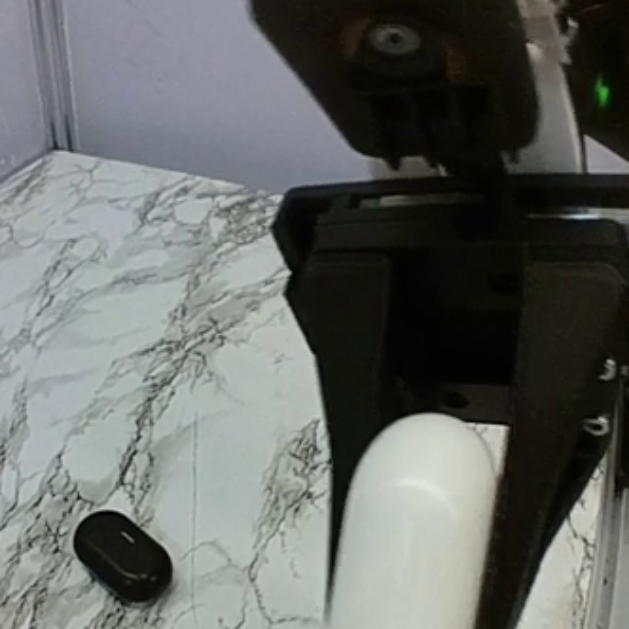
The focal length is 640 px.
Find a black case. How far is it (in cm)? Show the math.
Pixel: (122, 557)
Edges: (98, 581), (146, 532)
Apparent size = √((146 − 98)² + (581 − 532)²) = 69 px
Actual size ≈ 4.0 cm
Distance from the camera = focal length × actual size ÷ apparent size = 640 × 4.0 ÷ 69 = 37.1 cm
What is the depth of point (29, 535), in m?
0.380
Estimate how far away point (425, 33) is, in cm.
7.8
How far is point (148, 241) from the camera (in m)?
0.611
